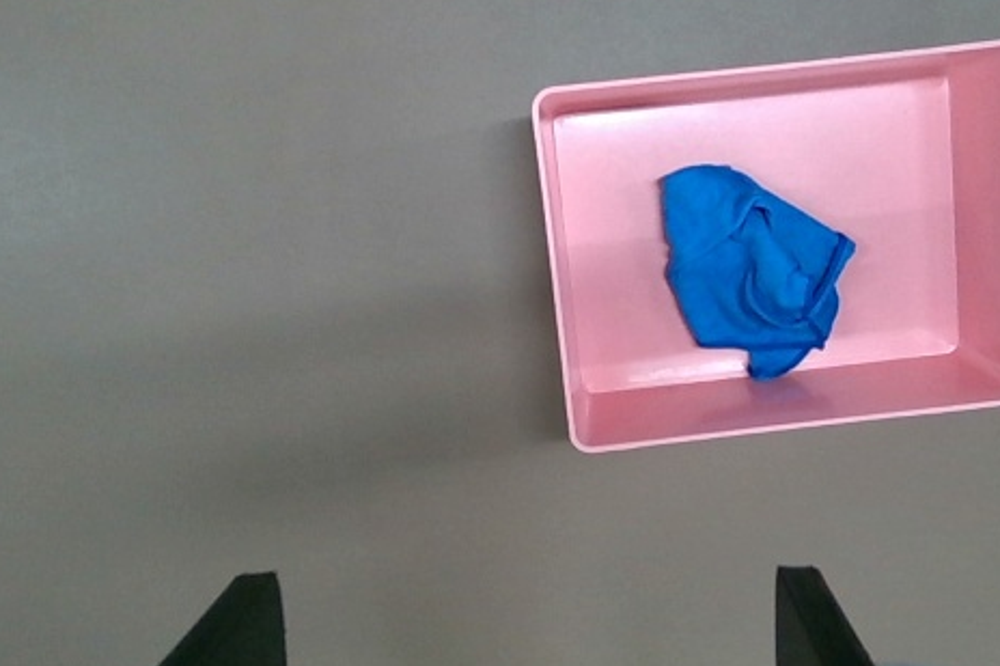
width of the cloth located at <753, 276> (millimetres)? Just the number. Answer: 149
The cloth located at <753, 276> to the bin located at <561, 279>, how far (millimetres)? Just the number. Answer: 144
